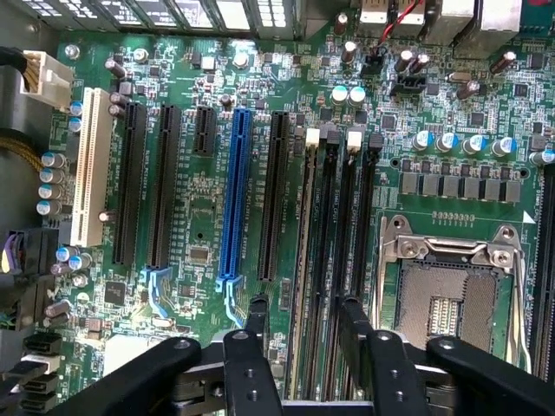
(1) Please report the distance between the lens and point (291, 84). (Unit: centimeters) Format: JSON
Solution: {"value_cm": 18.7}
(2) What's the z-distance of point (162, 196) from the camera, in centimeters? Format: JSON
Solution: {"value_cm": 18.4}
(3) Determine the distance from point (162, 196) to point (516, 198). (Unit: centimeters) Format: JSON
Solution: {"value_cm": 18.3}
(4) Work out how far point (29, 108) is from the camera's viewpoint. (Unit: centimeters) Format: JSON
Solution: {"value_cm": 19.0}
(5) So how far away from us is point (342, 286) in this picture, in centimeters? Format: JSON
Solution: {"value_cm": 18.0}
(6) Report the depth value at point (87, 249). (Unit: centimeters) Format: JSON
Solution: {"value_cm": 19.6}
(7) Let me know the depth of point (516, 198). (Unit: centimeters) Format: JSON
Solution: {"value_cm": 17.0}
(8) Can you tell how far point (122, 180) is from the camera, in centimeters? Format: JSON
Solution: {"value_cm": 18.5}
